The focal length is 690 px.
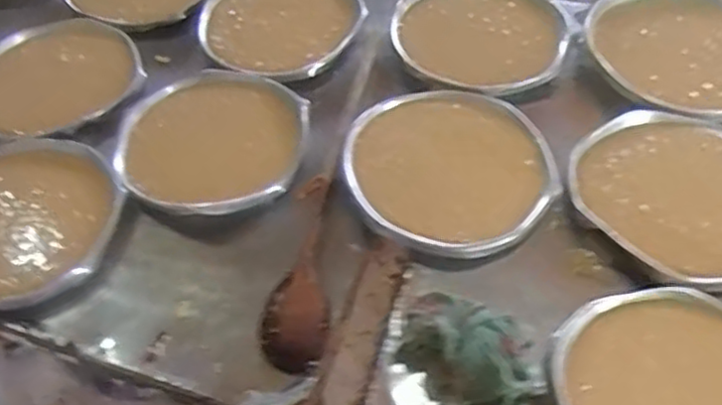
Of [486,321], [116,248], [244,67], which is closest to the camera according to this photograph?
[486,321]

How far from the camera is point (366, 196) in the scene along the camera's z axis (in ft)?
2.223

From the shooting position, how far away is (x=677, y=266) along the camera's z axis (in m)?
0.625

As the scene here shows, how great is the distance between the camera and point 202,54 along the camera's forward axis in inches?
33.08

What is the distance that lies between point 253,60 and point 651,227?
45.3cm

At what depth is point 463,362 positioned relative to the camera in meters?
0.545

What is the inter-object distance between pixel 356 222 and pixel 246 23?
1.077 feet

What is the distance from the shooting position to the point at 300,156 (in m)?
0.709

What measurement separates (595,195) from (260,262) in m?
0.322

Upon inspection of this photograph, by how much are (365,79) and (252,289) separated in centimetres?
29.0

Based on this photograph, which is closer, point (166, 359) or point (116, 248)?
point (166, 359)

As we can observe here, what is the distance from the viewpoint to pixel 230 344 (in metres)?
0.605

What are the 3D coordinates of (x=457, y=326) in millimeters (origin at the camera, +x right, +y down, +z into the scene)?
(76, 98, 557)

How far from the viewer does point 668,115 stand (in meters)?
0.738

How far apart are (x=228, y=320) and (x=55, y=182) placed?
0.821 feet

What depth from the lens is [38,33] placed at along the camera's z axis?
84.3cm

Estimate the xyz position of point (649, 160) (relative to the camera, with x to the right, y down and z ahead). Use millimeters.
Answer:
(284, -42, 702)

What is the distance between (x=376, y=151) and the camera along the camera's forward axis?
706 millimetres

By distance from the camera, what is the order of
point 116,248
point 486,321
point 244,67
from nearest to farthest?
point 486,321
point 116,248
point 244,67

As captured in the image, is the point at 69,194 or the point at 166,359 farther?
the point at 69,194

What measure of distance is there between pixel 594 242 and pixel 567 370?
0.138 metres

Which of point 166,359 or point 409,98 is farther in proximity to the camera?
point 409,98

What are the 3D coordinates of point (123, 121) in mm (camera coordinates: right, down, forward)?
(-267, -91, 762)
